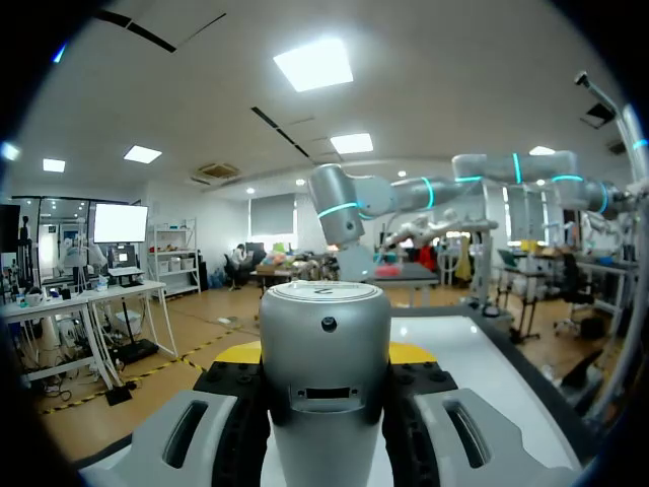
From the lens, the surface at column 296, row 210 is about 5.1 m away.
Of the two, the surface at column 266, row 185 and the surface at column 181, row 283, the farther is the surface at column 266, row 185.
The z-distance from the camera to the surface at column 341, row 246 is 0.5 m.
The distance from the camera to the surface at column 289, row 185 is 4.9 m.
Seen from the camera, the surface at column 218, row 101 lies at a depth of 1.7 m.
